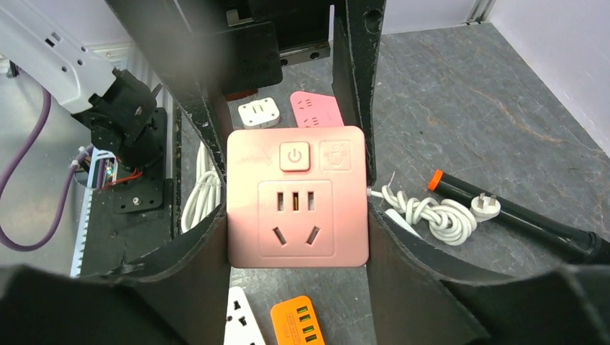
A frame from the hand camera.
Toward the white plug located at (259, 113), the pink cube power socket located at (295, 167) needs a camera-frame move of 3 inches left, 4 inches up and 16 inches forward.
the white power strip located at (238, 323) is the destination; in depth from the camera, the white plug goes closer
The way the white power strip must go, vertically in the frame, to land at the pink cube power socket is up.
